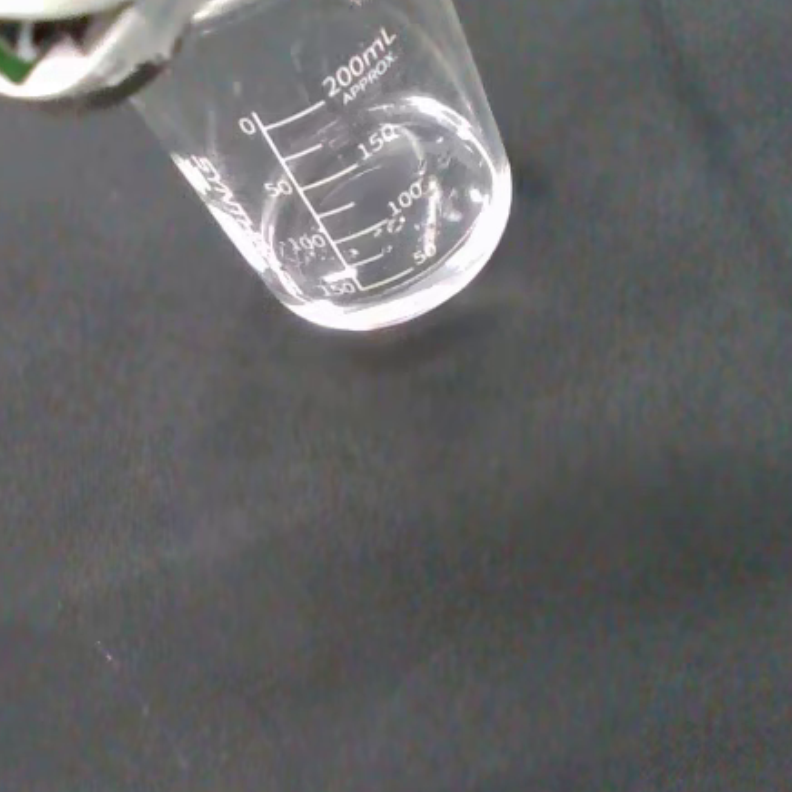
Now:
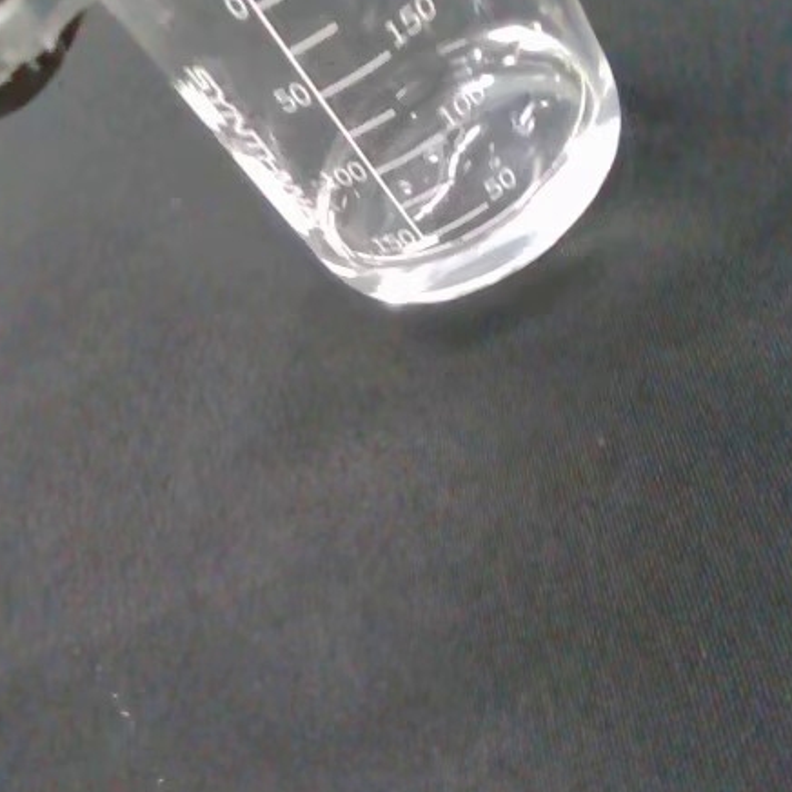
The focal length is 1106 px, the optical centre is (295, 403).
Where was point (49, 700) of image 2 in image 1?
[36, 643]
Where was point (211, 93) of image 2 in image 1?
[211, 178]
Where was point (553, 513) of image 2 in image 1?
[456, 517]
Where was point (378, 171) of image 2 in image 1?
[335, 241]
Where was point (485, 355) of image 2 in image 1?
[402, 382]
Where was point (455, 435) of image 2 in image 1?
[379, 447]
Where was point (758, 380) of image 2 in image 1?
[607, 428]
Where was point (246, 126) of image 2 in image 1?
[232, 199]
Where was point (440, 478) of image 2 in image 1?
[368, 482]
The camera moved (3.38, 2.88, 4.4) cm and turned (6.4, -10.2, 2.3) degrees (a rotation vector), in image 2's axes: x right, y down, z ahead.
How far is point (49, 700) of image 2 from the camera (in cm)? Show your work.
Same point in image 1: (36, 643)
Lens distortion: small
Without the rotation = (36, 643) rotated by (-6.4, 10.2, -2.3) degrees = (245, 775)
Shift in x = 245 - 49 = 196 px
Pixels from centre = 245 - 295 = -50 px
Depth = (focal length * move right - pixels from centre * move ahead) / shift = (1106 * 3.38 - (-50) * 4.4) / 196 = (3738.28 - (-220)) / 196 = 3958.28 / 196 = 20.2 cm
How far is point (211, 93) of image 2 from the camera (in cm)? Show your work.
Same point in image 1: (211, 178)
Lens distortion: small
Without the rotation = (211, 178) rotated by (-6.4, 10.2, -2.3) degrees = (402, 304)
Shift in y = 304 - 93 = 211 px
Pixels from centre = 304 - 403 = -99 px
Depth = (focal length * move down - pixels from centre * move ahead) / shift = (1106 * 2.88 - (-99) * 4.4) / 211 = (3185.28 - (-435.6)) / 211 = 3620.88 / 211 = 17.2 cm
